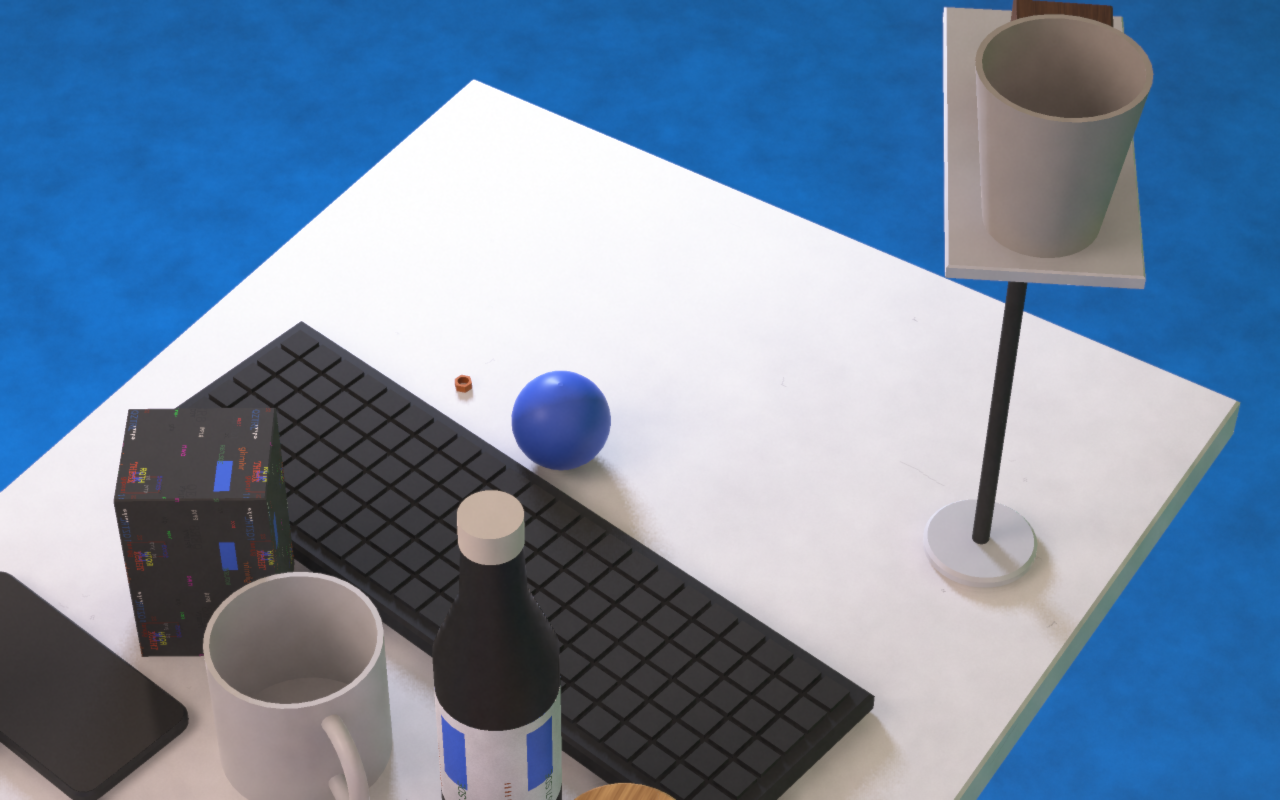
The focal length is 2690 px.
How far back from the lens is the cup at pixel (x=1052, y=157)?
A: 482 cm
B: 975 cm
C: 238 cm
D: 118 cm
D

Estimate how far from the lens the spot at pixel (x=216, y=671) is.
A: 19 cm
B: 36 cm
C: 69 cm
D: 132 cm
D

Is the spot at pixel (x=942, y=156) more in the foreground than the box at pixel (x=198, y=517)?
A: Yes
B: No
B

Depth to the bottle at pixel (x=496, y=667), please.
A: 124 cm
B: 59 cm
A

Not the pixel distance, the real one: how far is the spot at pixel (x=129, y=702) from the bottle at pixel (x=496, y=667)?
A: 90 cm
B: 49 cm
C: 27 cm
C

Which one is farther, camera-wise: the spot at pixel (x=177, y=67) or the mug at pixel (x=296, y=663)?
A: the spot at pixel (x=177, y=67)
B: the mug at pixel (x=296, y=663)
A

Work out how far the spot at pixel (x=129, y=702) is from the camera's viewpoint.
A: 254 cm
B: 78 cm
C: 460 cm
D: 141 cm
D

